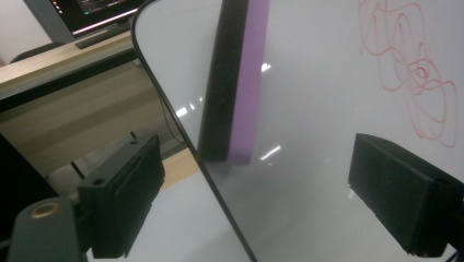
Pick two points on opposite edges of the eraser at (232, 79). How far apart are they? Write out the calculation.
Real span ≈ 2.8 cm
Endpoints: (209, 77), (260, 83)
Span in pixels = √((260 − 209)² + (83 − 77)²) = 51 px
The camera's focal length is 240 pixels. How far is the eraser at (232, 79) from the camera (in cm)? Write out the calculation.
Depth = focal length × real span ÷ span in pixels = 240 × 2.8 ÷ 51 = 13.2 cm
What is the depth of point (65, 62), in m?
1.098
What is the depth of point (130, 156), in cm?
7.8
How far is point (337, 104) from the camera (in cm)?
19.8
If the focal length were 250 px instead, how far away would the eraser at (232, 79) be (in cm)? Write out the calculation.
Depth = focal length × real span ÷ span in pixels = 250 × 2.8 ÷ 51 = 13.7 cm
